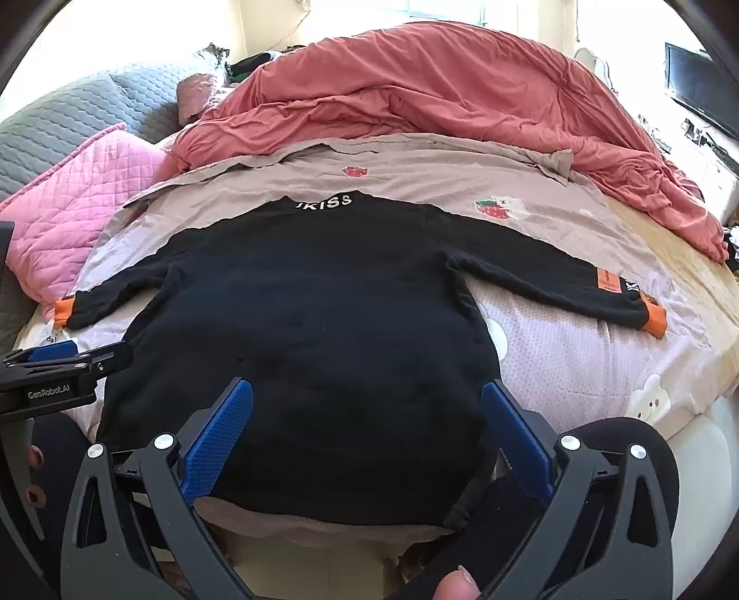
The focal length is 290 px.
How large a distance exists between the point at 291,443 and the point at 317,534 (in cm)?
8.0

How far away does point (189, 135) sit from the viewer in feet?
2.136

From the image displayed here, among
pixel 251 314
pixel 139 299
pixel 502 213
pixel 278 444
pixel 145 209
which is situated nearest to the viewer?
pixel 278 444

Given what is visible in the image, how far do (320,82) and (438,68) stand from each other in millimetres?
324

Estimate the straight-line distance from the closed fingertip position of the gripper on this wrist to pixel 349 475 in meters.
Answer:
0.108

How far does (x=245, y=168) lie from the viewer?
62.2 cm

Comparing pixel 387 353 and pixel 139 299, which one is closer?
pixel 387 353

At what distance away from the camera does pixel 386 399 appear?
217 mm

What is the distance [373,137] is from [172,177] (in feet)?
2.132

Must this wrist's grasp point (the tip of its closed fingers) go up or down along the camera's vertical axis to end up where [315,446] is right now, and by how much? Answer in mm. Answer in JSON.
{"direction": "down", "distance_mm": 74}

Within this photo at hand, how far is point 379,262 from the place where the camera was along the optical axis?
13.46 inches

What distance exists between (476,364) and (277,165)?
25.05 inches

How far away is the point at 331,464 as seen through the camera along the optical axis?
18.9cm

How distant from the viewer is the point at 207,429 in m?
0.072

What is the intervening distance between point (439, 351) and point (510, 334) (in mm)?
82

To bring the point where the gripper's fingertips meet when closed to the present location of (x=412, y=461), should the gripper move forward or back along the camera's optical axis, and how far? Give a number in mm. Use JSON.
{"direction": "forward", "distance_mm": 57}

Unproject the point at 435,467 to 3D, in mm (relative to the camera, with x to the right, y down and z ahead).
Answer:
(51, 123, 182)

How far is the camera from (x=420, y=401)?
0.699ft

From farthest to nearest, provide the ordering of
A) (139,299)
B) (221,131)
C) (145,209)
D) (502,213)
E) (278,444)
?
1. (221,131)
2. (145,209)
3. (502,213)
4. (139,299)
5. (278,444)

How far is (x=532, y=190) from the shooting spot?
18.74 inches

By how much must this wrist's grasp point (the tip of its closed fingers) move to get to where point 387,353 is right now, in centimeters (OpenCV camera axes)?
(1.7, 0.8, 11.8)

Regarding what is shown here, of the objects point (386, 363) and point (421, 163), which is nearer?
point (386, 363)

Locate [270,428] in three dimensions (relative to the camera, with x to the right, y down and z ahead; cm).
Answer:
(-7.8, 10.1, 20.3)

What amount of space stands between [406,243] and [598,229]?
0.385m

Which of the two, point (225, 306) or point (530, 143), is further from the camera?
point (530, 143)

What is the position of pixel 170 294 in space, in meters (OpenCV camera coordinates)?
(-0.265, -0.012, 0.316)

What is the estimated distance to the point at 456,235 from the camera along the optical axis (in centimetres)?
36.9
